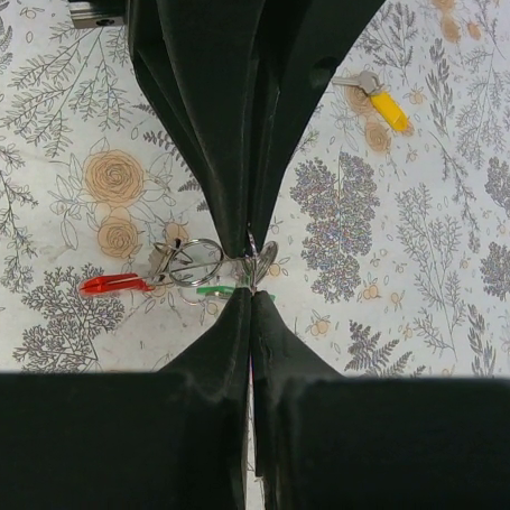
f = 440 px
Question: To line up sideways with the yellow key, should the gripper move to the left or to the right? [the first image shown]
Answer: right

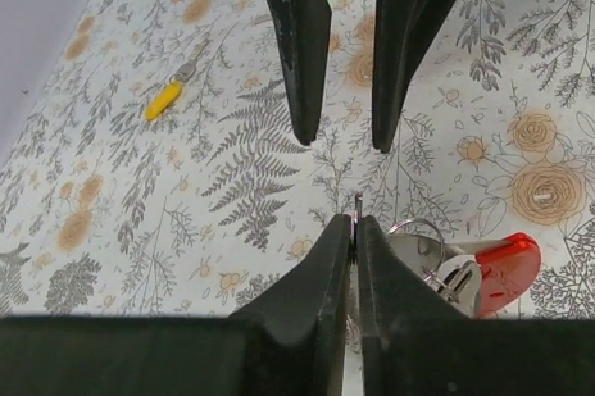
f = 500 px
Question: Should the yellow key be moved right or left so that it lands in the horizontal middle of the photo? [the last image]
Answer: right

